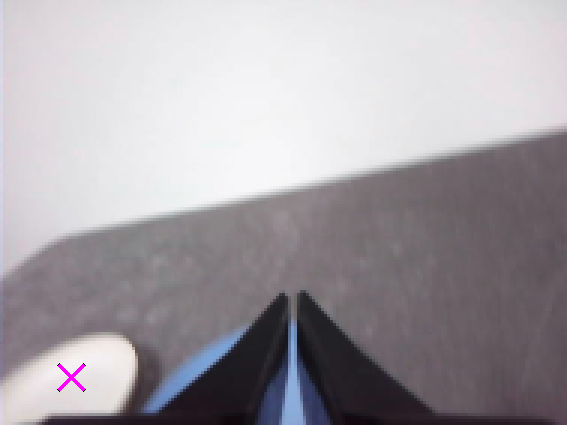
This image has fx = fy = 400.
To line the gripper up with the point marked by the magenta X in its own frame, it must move 0.269 m down.
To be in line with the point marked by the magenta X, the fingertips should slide 0.250 m to the left.
